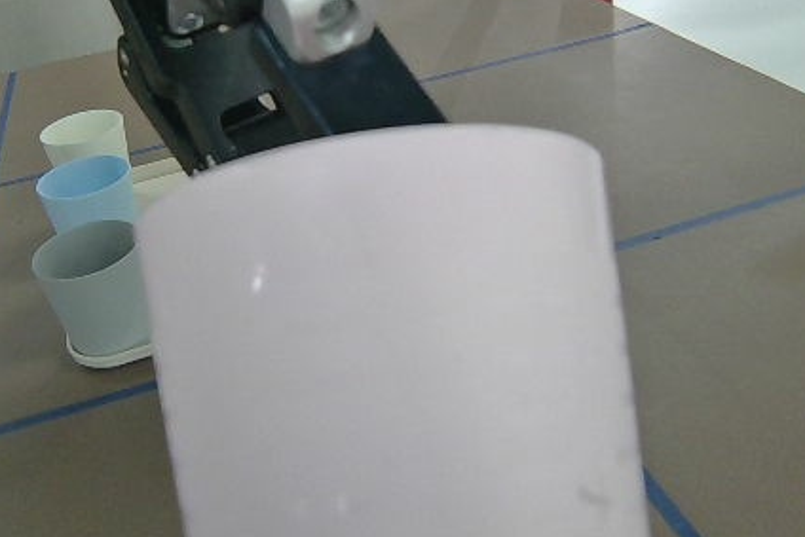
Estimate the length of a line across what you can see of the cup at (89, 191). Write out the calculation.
Real span ~ 7.2 cm
Opposite edges: (40, 200), (132, 185)
Span in pixels = sqrt((132 - 40)**2 + (200 - 185)**2) = 93 px
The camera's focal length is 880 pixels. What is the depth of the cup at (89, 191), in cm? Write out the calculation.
Depth = focal length * real span / span in pixels = 880 * 7.2 / 93 = 68.1 cm
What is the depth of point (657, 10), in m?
1.409
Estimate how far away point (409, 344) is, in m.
0.098
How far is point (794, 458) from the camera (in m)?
0.475
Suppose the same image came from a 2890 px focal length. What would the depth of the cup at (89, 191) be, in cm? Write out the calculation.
Depth = focal length * real span / span in pixels = 2890 * 7.2 / 93 = 223.7 cm
